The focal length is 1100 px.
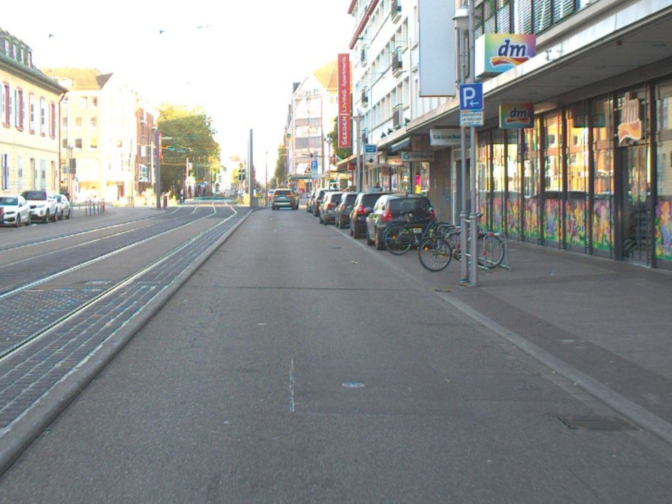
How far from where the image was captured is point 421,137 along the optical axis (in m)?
43.6

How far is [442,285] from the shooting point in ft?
61.7

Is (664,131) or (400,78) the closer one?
(664,131)

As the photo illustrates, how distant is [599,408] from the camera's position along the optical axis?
27.6 feet

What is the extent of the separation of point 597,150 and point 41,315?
13714 mm

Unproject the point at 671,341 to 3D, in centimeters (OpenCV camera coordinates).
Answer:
(341, 86, 1139)

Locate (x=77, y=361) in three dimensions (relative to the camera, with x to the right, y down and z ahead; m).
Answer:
(-2.24, 0.91, 9.57)

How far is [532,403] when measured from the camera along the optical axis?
853 centimetres

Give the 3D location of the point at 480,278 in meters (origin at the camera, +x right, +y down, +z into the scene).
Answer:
(2.55, 0.44, 19.63)

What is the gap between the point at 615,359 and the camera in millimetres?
10493

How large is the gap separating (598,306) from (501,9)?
18617 millimetres

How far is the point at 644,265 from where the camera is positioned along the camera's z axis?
20.1 meters

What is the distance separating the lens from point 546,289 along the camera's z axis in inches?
673

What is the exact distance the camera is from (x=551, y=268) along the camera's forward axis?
20.9m

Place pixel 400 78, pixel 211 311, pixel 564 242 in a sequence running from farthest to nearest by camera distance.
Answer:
pixel 400 78
pixel 564 242
pixel 211 311

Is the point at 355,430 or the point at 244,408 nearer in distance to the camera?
the point at 355,430

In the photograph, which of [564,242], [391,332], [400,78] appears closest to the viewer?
[391,332]

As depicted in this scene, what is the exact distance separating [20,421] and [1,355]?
126 inches

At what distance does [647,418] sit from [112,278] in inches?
499

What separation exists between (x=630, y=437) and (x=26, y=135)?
68473 mm

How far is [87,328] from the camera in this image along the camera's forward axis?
467 inches

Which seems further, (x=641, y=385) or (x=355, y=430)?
(x=641, y=385)

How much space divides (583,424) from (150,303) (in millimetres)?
8052
